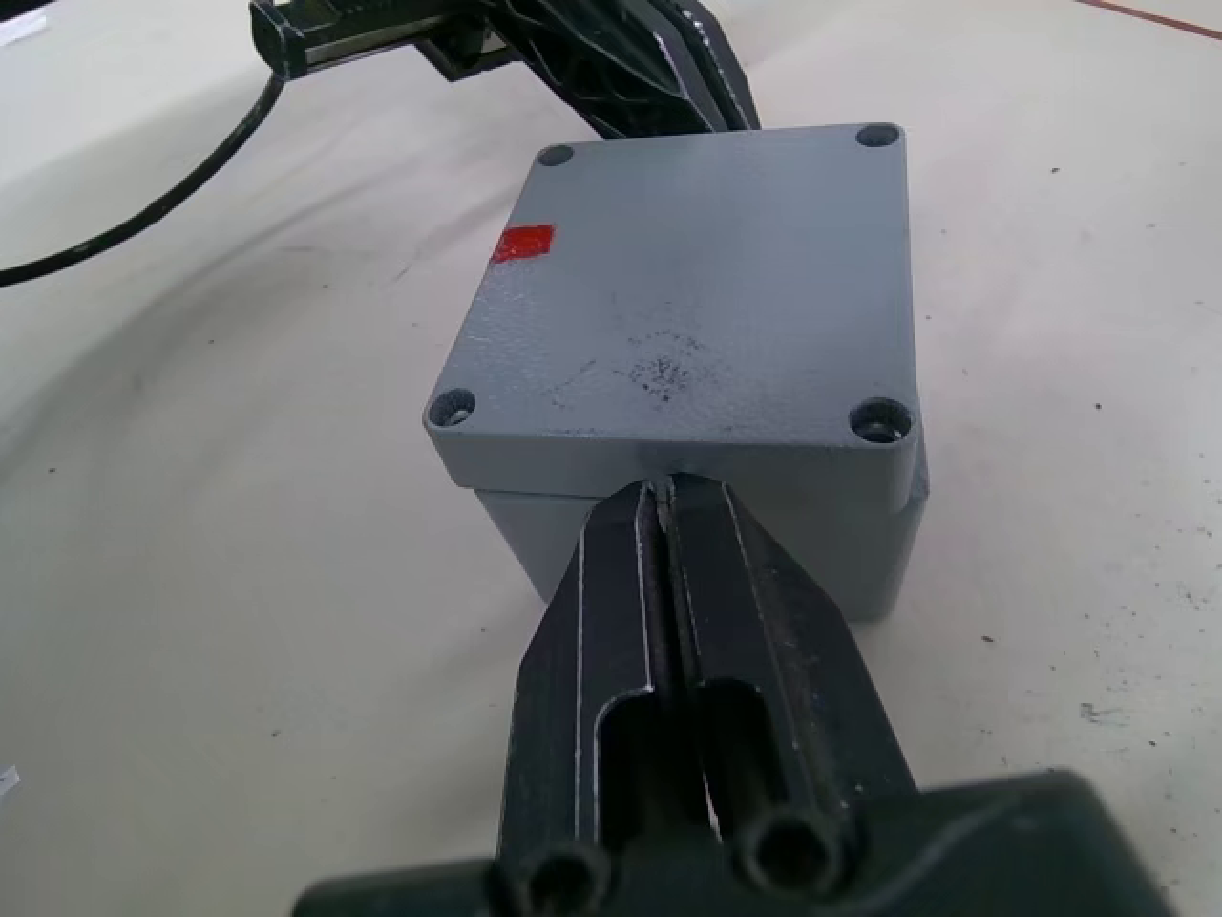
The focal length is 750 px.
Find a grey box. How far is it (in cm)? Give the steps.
Location: (694, 306)
Opposite edges: (430, 399), (912, 368)
Size in the image = sqrt((912 - 430)**2 + (399 - 368)**2) = 483 px
True size ~ 6.7 cm
Distance = focal length * true size / size in the image = 750 * 6.7 / 483 = 10.4 cm
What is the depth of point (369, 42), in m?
0.16
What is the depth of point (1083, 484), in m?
0.15
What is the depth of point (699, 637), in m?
0.07
